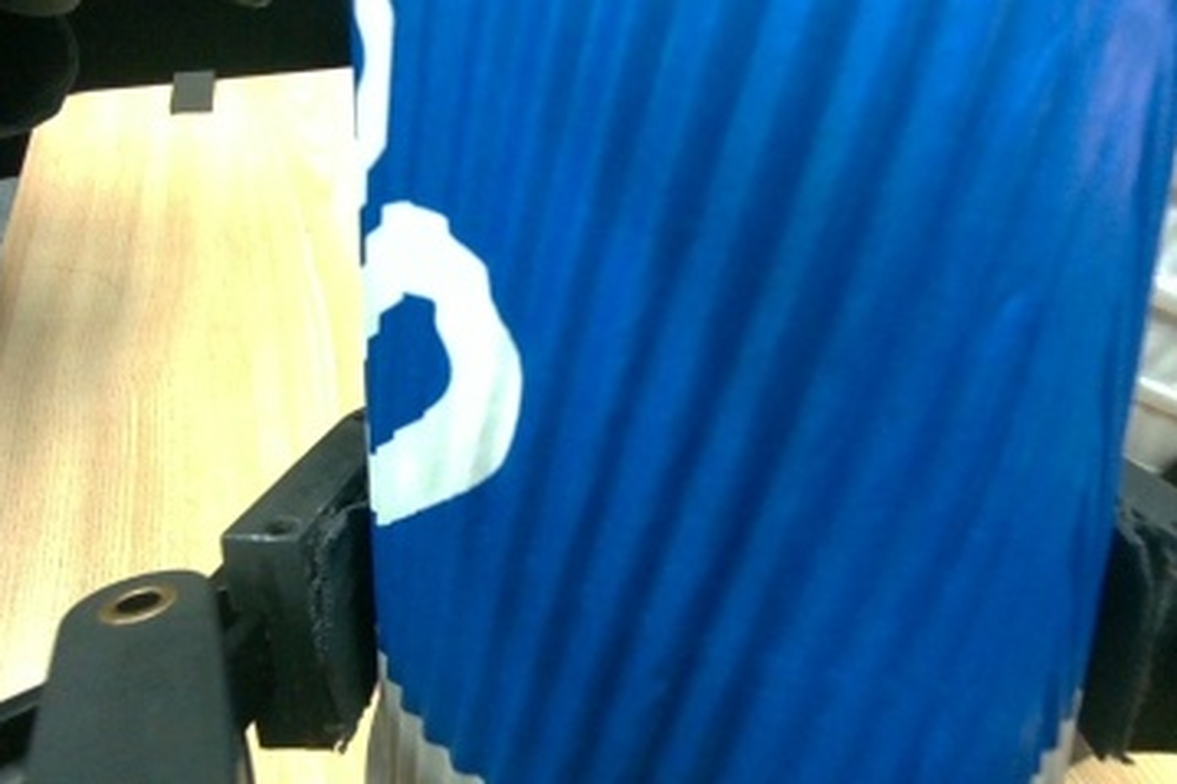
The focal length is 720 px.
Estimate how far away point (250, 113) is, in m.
0.38
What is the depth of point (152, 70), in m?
0.40
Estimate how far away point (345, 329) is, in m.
0.27
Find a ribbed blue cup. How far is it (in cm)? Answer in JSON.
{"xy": [758, 375], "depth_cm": 4.8}
